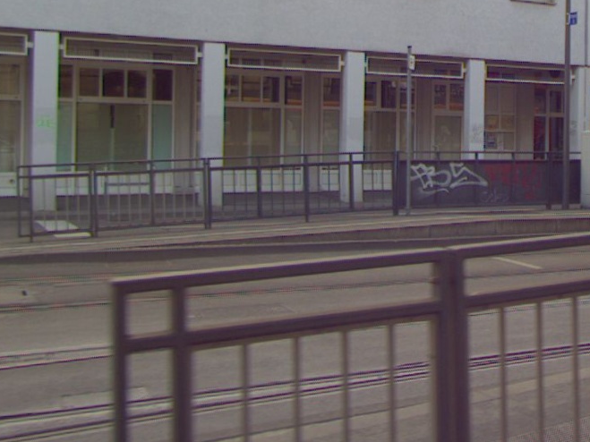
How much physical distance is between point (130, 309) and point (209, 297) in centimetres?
85

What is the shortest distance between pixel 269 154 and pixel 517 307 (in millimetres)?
15667

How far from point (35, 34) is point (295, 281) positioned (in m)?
10.5

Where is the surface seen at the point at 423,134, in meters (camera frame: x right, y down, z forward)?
(3.60, -2.31, 24.59)

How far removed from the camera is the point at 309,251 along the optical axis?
11310 millimetres

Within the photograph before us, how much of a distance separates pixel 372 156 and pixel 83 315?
53.4 feet

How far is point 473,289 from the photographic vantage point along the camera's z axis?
9.38m

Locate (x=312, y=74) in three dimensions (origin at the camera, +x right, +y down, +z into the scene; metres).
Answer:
(0.47, -3.70, 23.43)

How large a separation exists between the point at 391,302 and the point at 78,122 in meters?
14.8

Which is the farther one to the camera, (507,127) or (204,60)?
(507,127)

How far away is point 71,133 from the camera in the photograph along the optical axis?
72.0ft

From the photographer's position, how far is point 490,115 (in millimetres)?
25501

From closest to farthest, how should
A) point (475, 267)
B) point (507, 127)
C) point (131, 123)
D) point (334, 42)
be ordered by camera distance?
point (475, 267)
point (334, 42)
point (131, 123)
point (507, 127)

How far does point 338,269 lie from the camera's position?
1098cm

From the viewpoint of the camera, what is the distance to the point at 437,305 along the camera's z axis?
8.48m

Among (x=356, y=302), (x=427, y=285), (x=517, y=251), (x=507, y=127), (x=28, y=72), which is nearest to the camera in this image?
(x=356, y=302)

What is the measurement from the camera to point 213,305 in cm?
897

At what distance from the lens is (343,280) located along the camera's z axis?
33.6ft

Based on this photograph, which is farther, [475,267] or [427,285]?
[475,267]

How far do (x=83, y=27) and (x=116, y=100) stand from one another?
346cm

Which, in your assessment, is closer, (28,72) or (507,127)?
(28,72)

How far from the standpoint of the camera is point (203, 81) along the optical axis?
64.5 feet

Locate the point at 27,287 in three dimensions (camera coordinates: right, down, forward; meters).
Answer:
(-2.75, 0.65, 10.28)
